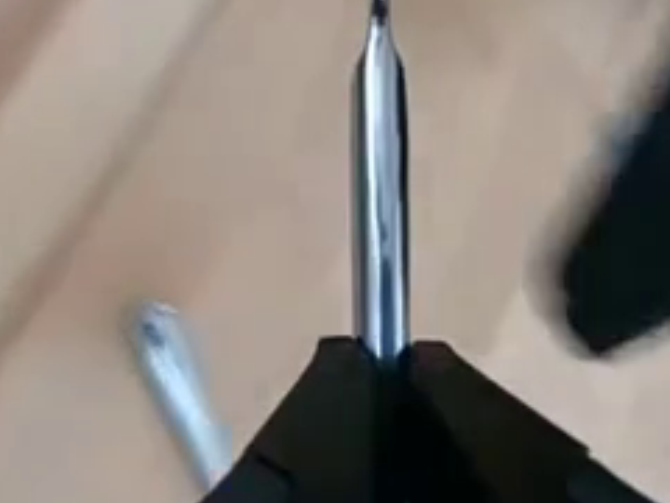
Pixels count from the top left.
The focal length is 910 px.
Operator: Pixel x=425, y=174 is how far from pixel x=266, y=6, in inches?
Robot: 4.0
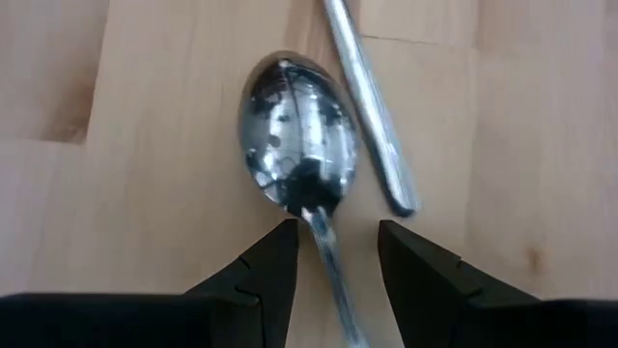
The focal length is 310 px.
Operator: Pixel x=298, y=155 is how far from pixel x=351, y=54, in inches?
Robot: 1.7
